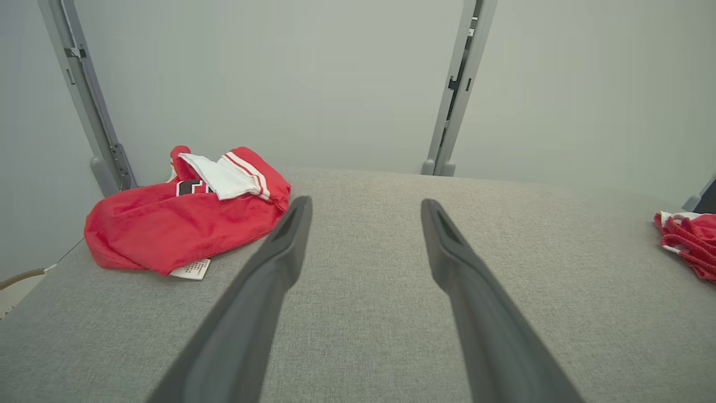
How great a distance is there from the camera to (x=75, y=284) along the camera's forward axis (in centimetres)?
26.6

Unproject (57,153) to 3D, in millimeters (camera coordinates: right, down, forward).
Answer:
(-672, -87, 578)

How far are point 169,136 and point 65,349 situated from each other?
2.450ft

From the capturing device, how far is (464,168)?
92.5 cm

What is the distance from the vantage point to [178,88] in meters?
0.74

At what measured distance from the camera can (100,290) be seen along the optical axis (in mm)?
259

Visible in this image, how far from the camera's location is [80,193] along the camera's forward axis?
0.65 metres

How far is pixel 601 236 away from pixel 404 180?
311mm

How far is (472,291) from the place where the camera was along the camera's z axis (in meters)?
0.07

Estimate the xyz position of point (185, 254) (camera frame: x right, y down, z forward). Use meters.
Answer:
(-0.172, 0.062, 0.270)

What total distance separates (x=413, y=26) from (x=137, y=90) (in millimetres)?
771

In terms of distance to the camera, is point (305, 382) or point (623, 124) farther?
point (623, 124)

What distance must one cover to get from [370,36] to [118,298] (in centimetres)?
72.9

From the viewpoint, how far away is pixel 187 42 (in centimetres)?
68.6

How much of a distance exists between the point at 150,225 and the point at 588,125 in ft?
3.69

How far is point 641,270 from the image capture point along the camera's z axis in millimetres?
342

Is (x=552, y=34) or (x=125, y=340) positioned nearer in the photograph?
(x=125, y=340)

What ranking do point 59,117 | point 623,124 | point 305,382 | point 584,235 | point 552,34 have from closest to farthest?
point 305,382, point 584,235, point 59,117, point 552,34, point 623,124

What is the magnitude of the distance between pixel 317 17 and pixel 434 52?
31.8cm

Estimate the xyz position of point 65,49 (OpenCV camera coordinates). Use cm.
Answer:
(-70.3, -34.5, 61.2)

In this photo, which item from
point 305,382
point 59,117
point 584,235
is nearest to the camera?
point 305,382

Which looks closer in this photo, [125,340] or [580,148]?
[125,340]

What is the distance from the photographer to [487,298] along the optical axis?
0.07 m
